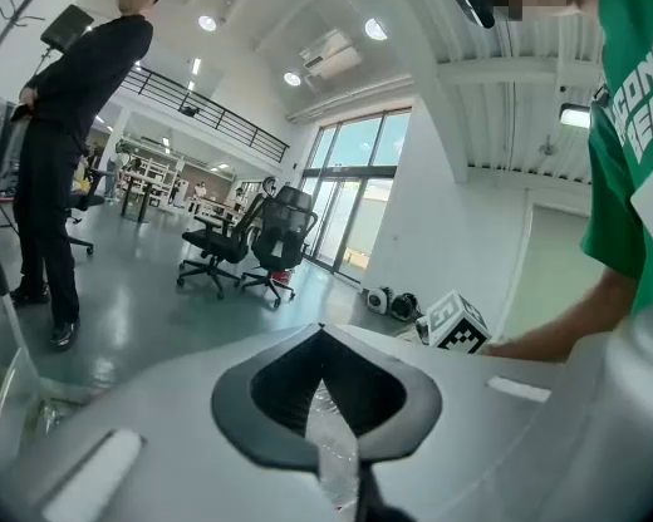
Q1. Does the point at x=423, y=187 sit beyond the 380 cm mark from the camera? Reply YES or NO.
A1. NO

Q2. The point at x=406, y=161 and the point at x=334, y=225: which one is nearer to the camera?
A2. point at x=406, y=161

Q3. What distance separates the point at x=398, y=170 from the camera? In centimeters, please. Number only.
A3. 326

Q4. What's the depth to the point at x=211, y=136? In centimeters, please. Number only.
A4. 395

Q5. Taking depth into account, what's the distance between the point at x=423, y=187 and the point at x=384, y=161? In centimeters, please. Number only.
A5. 138

